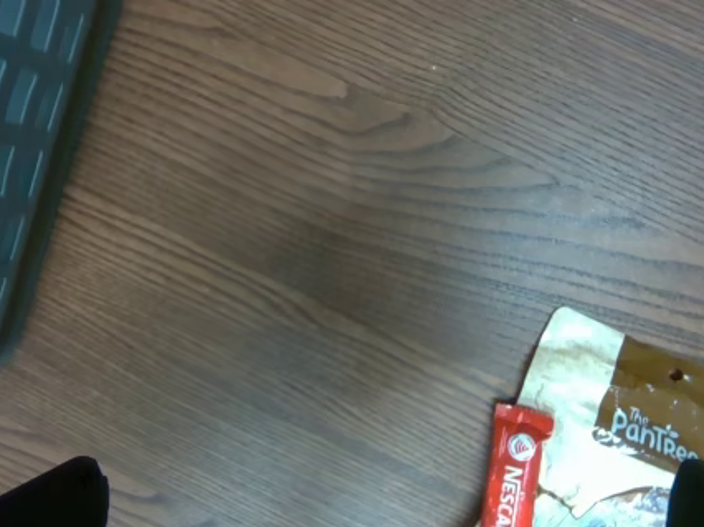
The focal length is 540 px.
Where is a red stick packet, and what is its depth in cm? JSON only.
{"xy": [521, 423], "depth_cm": 30.9}
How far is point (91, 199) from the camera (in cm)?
32.8
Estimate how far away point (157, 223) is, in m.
0.327
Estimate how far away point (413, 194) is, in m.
0.314
